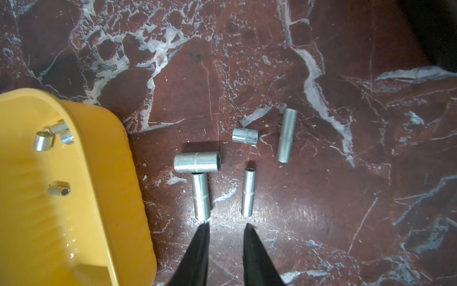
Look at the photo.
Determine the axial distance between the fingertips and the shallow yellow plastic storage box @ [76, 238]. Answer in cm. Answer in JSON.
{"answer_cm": 8.0}
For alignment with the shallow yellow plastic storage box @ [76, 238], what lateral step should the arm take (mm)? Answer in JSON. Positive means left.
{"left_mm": 209}
